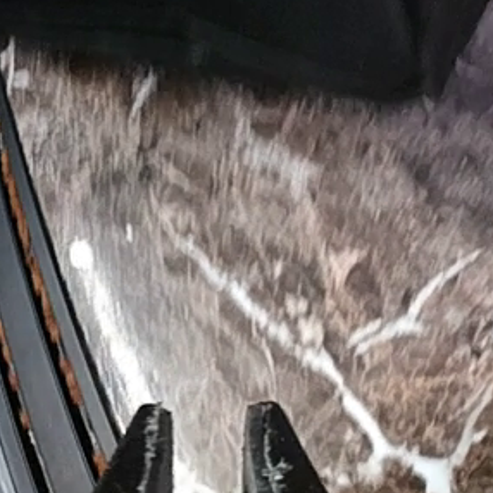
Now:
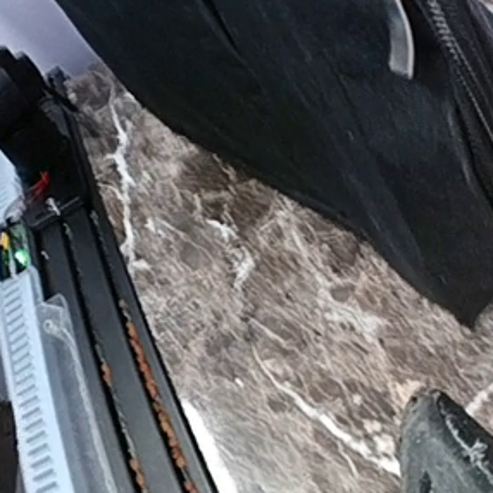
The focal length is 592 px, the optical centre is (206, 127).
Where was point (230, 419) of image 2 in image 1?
[117, 279]
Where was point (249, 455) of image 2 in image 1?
[138, 329]
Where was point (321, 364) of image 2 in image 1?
[235, 217]
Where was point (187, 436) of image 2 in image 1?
[62, 299]
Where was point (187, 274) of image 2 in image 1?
[75, 90]
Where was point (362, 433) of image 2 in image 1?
[283, 313]
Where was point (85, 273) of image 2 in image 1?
out of view
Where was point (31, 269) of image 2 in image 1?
out of view
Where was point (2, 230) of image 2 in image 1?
out of view
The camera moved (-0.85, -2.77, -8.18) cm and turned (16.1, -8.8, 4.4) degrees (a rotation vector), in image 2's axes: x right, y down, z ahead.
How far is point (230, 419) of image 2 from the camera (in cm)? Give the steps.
In image 1: (117, 279)
Lens distortion: too large to triangulate
Depth by eye ≈ 33.4 cm
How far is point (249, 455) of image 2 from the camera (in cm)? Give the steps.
In image 1: (138, 329)
Lens distortion: too large to triangulate
Depth by eye ≈ 30.9 cm
